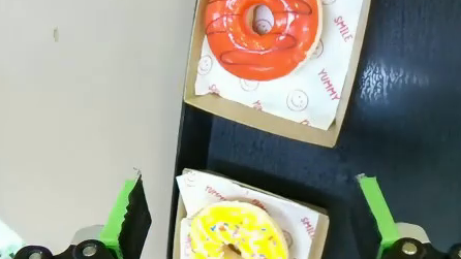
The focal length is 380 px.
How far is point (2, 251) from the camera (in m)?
0.431
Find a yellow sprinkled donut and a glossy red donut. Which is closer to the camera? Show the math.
Yellow sprinkled donut: at (239, 245), depth ≈ 26.9 cm
Glossy red donut: at (251, 55), depth ≈ 23.8 cm
Depths: 23.8 < 26.9
Answer: glossy red donut
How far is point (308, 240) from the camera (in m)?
0.259
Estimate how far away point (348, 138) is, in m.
0.261
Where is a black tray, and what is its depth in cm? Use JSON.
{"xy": [458, 69], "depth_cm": 23.2}
